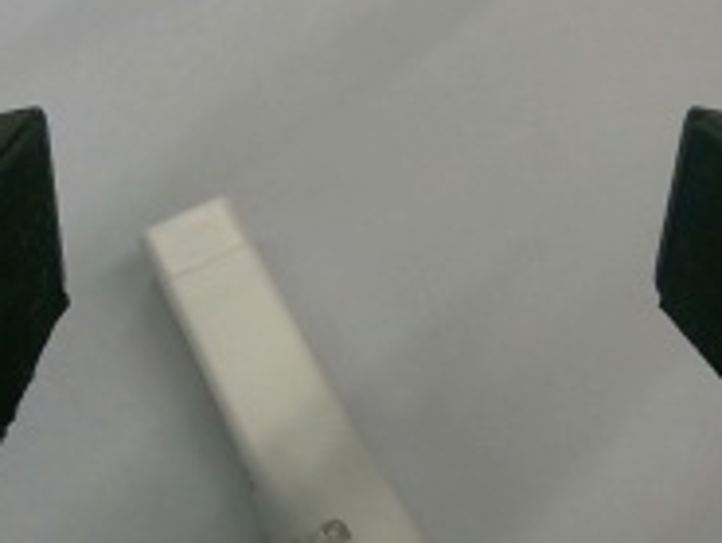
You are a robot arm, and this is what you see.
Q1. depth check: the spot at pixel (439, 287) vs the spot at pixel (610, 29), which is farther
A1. the spot at pixel (610, 29)

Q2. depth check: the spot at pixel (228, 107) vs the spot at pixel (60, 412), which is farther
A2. the spot at pixel (228, 107)

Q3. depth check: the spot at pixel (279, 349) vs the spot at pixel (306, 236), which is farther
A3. the spot at pixel (306, 236)

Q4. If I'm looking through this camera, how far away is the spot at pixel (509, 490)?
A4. 6.7 inches

